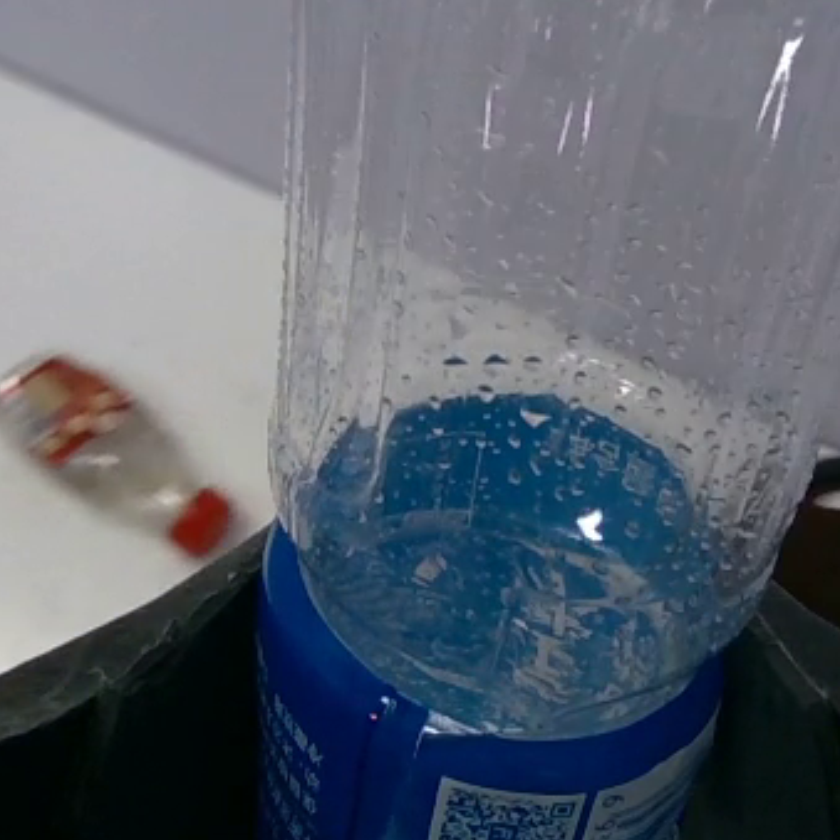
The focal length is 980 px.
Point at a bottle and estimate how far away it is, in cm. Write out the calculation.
Position in the image: (78, 422)
Opposite edges: (84, 497), (146, 414)
Apparent span = sqrt((146 - 84)^2 + (497 - 414)^2) = 104 px
True span: about 5.7 cm
Depth = focal length * true span / apparent span = 980 * 5.7 / 104 = 53.7 cm
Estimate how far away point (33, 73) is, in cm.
69.3
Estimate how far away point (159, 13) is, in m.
0.59
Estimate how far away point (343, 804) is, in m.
0.10
